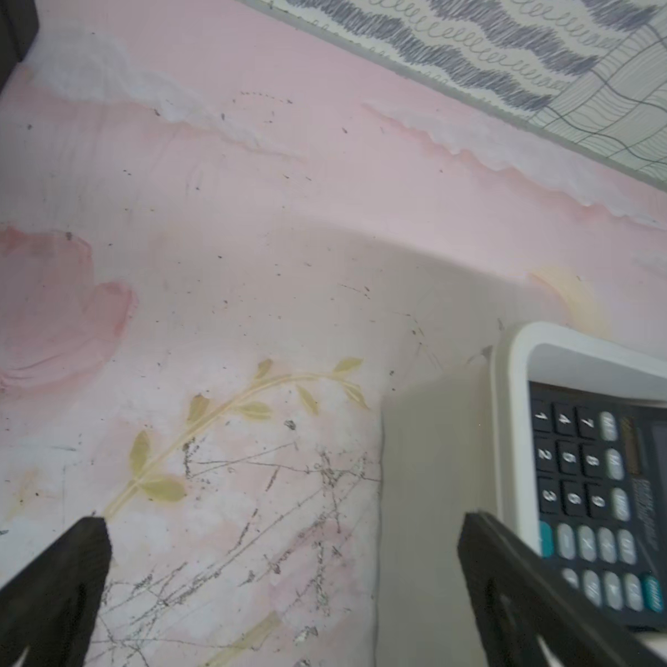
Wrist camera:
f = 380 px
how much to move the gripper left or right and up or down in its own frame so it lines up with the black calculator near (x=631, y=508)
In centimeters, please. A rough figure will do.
It's 22 cm to the right and 11 cm down in the gripper's frame.

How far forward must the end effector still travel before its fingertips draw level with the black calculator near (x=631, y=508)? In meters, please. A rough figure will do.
Approximately 0.10 m.

